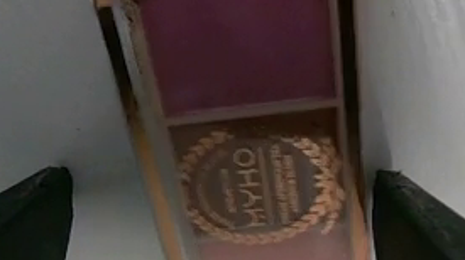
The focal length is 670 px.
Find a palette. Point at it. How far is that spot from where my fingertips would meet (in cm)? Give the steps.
Where the fingertips would meet: pixel (218, 182), depth ≈ 14.9 cm
Palette: pixel (227, 24), depth ≈ 12.4 cm
Ahead = object depth - fingertip depth = 12.4 - 14.9 = -2.5 cm
Right of the fingertips ≈ 0.3 cm
Down from the fingertips ≈ -3.2 cm
Distance = √(ahead² + right² + down²) = √((-2.5)² + 0.3² + (-3.2)²) = 4.1 cm
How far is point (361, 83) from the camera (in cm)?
13.6
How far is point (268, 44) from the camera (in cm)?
12.7
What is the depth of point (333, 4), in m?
0.122
